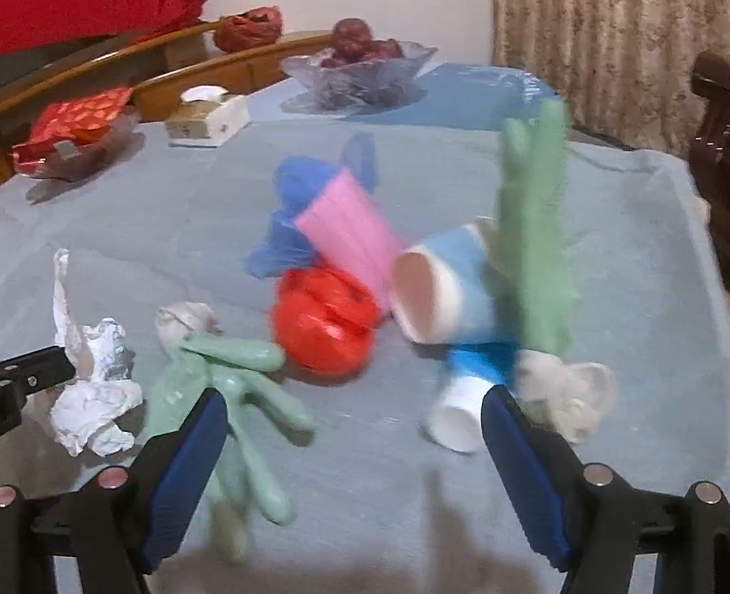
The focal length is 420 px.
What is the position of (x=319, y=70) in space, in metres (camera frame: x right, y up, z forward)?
(-0.068, 0.340, 0.564)

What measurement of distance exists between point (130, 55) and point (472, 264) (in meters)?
1.247

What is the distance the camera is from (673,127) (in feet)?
4.844

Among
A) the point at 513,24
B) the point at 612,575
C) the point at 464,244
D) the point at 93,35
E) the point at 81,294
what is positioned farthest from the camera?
the point at 513,24

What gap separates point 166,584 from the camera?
136mm

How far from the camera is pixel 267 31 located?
1197 mm

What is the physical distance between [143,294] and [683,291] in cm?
39.3

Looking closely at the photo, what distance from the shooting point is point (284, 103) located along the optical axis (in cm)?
73.3

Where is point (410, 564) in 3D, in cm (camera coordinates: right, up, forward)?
(1.8, -10.7, 14.2)

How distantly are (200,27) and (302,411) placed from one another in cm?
133.9

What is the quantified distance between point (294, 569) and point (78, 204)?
55.8 centimetres

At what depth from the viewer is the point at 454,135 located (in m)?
0.434

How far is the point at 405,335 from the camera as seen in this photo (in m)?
0.240

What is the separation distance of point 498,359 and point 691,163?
3.810 ft

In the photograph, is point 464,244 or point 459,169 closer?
point 464,244

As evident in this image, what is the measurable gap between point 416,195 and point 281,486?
0.273 meters

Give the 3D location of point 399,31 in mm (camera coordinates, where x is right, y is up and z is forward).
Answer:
(180, 1328, 1797)

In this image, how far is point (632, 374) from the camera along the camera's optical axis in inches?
7.64

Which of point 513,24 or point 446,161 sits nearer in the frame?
point 446,161

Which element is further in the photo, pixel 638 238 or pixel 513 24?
pixel 513 24

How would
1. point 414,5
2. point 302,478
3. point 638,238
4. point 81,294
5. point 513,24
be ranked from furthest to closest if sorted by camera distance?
point 513,24
point 414,5
point 81,294
point 638,238
point 302,478

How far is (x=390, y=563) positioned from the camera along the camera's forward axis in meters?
0.143

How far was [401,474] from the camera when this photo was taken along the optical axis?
0.576 ft
